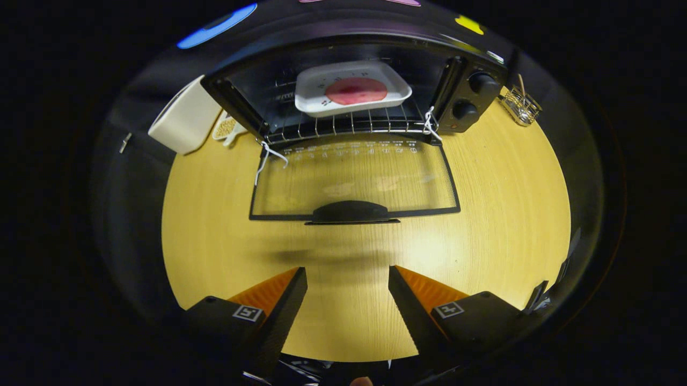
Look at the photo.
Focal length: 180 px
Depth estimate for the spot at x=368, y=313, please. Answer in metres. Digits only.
0.201
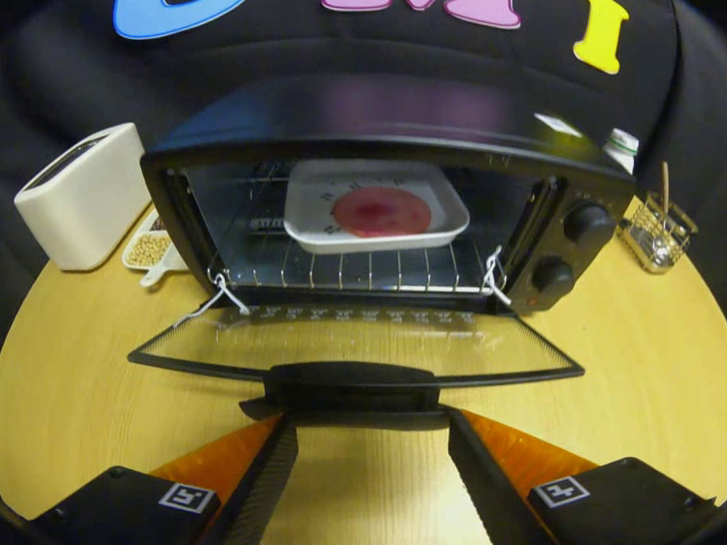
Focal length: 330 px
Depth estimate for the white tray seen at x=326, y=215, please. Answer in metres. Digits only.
0.279
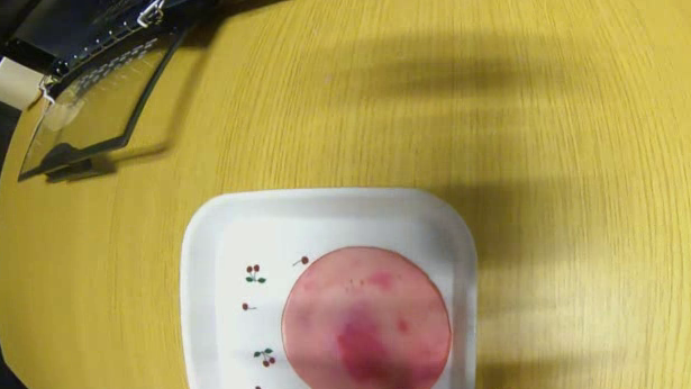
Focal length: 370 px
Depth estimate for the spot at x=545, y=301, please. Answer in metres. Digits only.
0.146
